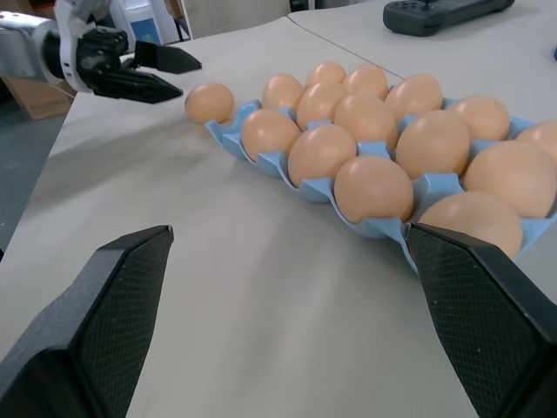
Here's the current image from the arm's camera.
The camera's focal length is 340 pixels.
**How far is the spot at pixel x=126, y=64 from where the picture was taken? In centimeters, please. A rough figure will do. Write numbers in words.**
thirty-seven centimetres

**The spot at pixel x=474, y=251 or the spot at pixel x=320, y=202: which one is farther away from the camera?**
the spot at pixel x=320, y=202

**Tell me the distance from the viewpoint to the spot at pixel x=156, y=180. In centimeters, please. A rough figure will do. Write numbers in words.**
twenty-nine centimetres

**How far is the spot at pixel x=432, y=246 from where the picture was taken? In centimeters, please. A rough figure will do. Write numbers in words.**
nine centimetres

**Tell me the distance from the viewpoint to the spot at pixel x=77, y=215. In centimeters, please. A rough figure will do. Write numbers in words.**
twenty-seven centimetres

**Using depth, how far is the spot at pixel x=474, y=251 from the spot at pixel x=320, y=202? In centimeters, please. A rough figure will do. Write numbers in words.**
sixteen centimetres

